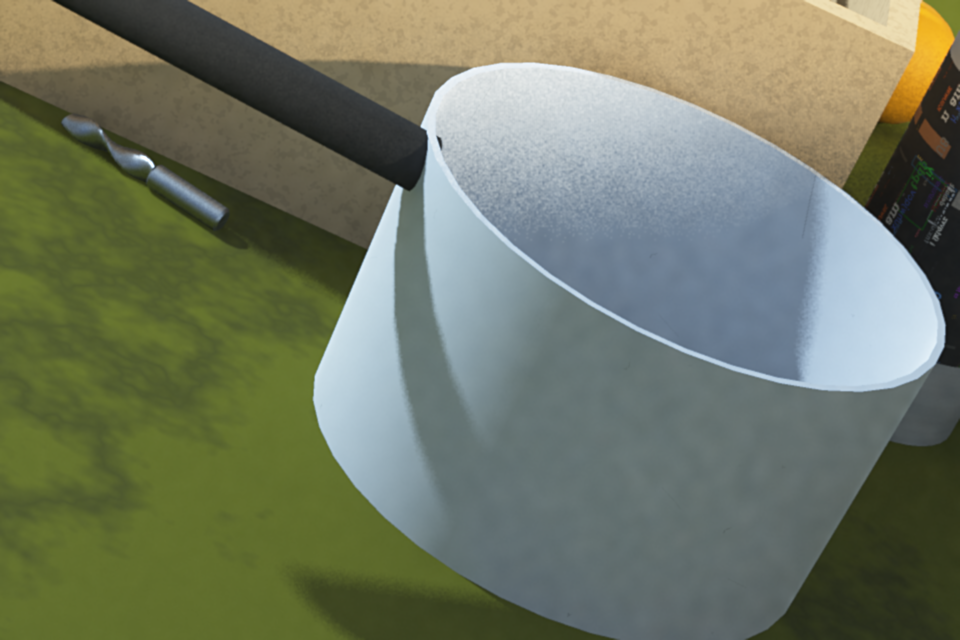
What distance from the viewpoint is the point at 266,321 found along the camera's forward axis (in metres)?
1.226

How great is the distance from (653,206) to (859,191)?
306mm

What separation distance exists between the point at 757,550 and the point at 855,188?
1.478 feet

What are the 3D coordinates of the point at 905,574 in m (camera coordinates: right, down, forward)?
(0.162, 0.097, 1.261)

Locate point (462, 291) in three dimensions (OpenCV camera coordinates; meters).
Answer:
(-0.006, -0.010, 1.108)

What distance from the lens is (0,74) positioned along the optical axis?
129.9 cm

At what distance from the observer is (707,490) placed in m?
1.109

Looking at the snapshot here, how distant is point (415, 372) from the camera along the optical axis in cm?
112.8

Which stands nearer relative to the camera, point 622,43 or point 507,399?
point 507,399

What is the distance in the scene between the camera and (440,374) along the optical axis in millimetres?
1119

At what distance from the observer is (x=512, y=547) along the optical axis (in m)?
1.123

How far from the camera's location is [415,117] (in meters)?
1.279

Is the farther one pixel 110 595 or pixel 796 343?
pixel 796 343

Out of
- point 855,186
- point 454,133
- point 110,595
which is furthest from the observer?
point 855,186

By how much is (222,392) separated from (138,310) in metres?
0.050

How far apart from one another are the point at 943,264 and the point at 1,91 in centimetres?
37.7

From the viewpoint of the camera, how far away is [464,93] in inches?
47.13
